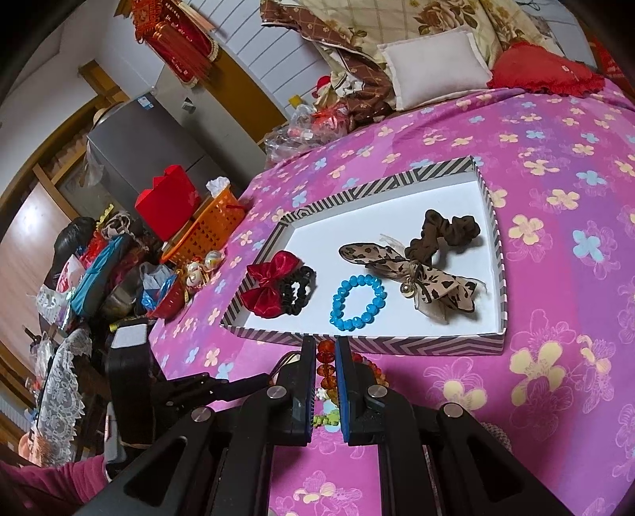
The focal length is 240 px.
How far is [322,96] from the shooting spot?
0.91 metres

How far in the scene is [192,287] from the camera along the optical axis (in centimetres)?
58.2

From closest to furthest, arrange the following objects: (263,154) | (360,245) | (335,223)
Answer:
(360,245)
(335,223)
(263,154)

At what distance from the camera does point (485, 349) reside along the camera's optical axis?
0.427 ft

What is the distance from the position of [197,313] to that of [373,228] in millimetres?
426

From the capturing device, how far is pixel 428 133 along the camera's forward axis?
1.329 feet

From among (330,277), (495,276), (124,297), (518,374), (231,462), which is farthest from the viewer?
(124,297)

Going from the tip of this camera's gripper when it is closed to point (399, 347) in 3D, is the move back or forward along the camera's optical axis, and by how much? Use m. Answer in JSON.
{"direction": "forward", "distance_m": 0.038}

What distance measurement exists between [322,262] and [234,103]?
4.982 feet

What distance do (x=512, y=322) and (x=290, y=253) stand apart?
299 mm

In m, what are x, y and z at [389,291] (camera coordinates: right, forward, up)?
(0.068, 0.230, -0.009)

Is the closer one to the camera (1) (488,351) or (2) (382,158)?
(1) (488,351)

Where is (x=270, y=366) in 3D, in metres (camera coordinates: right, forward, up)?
(-0.057, 0.266, -0.097)

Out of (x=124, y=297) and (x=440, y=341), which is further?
(x=124, y=297)

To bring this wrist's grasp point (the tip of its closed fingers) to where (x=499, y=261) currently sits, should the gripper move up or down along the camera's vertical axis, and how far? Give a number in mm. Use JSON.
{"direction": "up", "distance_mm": 51}

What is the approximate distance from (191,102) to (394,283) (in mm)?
1993

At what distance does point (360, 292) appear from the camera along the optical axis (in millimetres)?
254

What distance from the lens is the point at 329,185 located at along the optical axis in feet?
1.61

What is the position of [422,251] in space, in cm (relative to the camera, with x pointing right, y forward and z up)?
(8.7, 19.3, 2.6)

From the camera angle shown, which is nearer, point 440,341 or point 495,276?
point 440,341

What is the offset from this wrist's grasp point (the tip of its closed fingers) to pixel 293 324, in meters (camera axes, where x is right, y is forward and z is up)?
(-0.032, 0.156, -0.014)

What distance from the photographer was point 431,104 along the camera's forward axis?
25.01 inches

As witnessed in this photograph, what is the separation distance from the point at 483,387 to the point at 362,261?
15.2 centimetres

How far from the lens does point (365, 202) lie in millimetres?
343

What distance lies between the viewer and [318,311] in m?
0.27

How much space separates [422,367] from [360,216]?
9.39 inches

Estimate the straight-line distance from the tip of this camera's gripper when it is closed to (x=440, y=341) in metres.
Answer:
0.08
